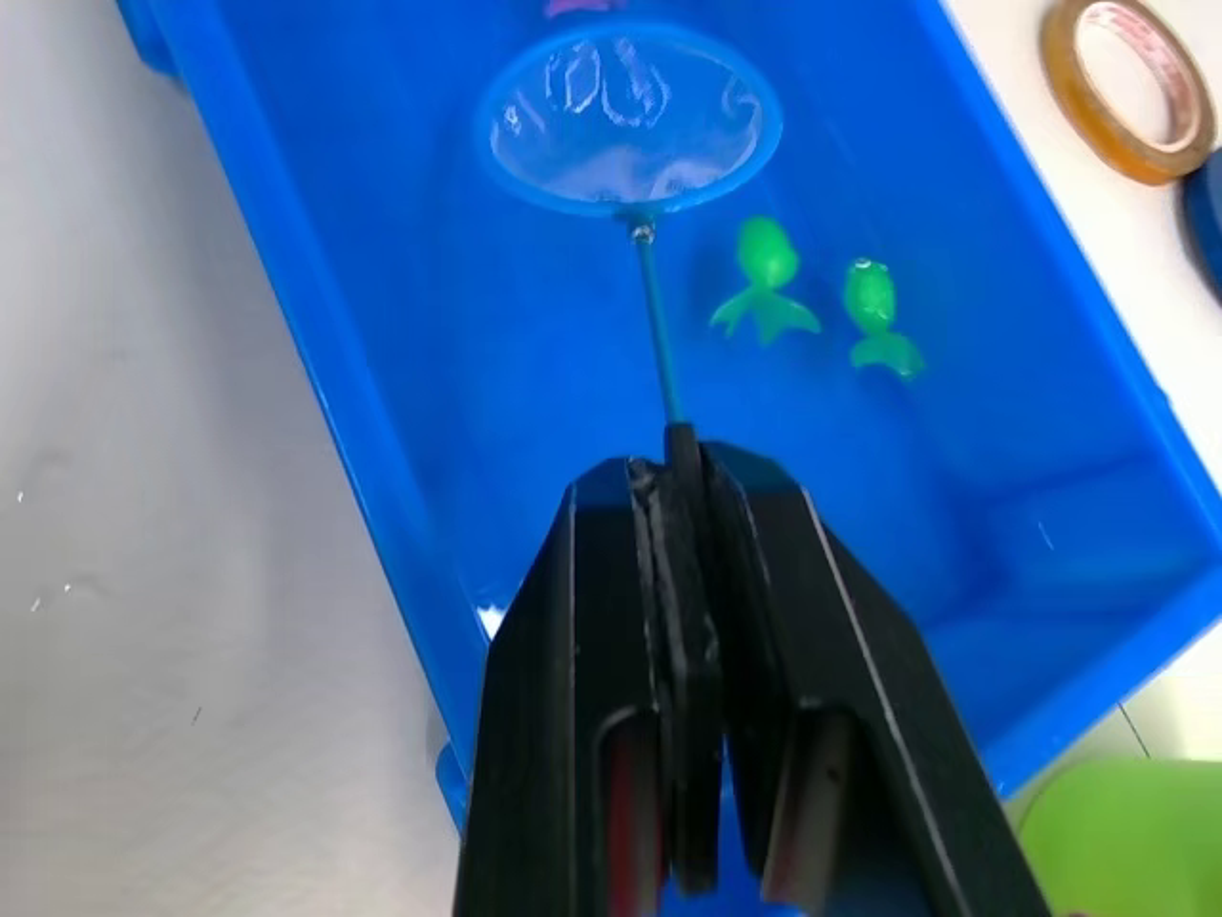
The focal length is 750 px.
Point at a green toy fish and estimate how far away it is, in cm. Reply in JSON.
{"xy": [770, 262], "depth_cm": 21.7}
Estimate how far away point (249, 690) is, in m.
0.164
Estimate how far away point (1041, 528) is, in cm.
21.8
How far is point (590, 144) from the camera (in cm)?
18.5
